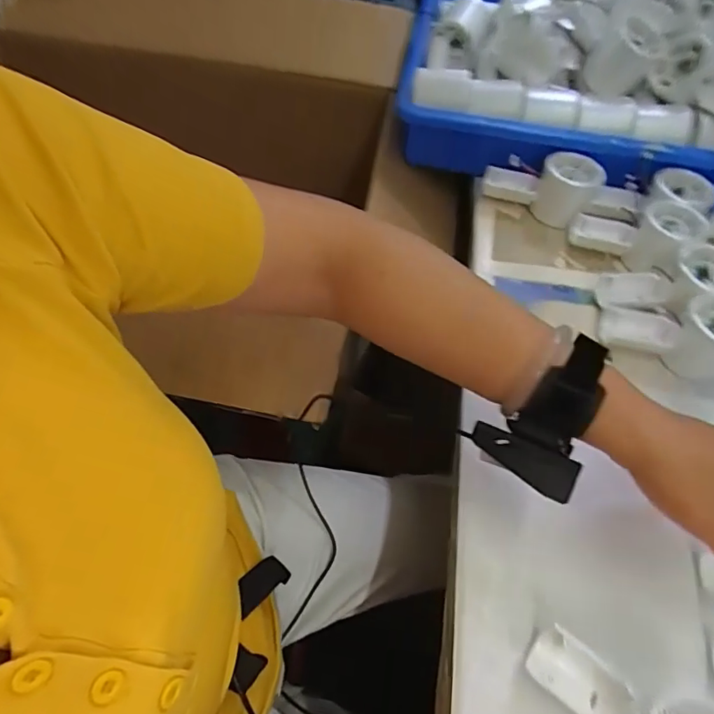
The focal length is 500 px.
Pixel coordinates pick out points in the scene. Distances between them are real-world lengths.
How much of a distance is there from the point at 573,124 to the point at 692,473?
407mm

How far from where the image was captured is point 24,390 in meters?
0.194

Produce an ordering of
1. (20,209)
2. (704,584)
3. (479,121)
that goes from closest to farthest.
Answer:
(20,209)
(704,584)
(479,121)

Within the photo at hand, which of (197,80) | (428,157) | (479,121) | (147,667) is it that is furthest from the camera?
(197,80)

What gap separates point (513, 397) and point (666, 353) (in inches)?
8.40

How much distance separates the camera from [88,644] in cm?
20.1

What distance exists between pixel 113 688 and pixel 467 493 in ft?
0.890

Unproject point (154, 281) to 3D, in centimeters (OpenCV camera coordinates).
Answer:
(-10.3, -3.9, 25.6)

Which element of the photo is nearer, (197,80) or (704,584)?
(704,584)

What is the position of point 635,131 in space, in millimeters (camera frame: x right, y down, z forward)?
(297, -241, 539)

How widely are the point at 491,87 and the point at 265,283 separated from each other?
39.0 cm

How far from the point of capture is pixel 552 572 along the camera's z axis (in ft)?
1.214

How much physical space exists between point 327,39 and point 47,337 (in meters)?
0.645

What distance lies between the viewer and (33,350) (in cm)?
19.9

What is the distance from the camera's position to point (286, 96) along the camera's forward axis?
27.20 inches

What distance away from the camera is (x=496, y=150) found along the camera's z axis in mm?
555

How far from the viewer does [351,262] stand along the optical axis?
0.320 meters

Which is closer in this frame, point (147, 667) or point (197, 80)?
point (147, 667)

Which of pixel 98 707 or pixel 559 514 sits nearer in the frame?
pixel 98 707

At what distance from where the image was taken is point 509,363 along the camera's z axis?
317 mm

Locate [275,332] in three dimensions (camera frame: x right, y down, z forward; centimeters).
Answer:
(-6.9, -2.1, 42.9)

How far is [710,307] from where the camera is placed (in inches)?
17.25

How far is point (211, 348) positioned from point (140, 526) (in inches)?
9.05
